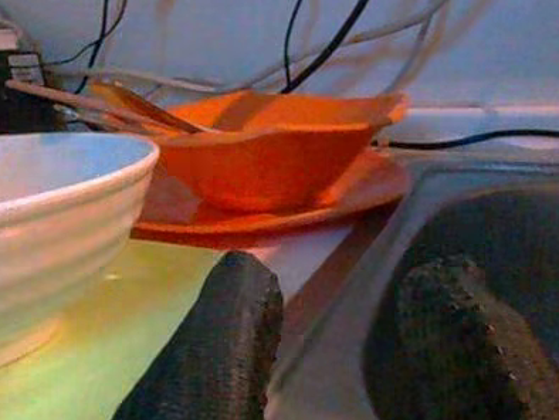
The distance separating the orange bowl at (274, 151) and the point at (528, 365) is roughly 25.7 centimetres.
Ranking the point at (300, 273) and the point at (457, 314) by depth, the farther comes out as the point at (300, 273).
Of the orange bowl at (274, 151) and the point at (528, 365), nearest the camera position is the point at (528, 365).
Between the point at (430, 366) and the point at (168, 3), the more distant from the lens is the point at (168, 3).
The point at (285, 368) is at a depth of 19.0 centimetres.
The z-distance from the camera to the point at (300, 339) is 20.8 centimetres.
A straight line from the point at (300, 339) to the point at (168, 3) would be 48.3 centimetres long.
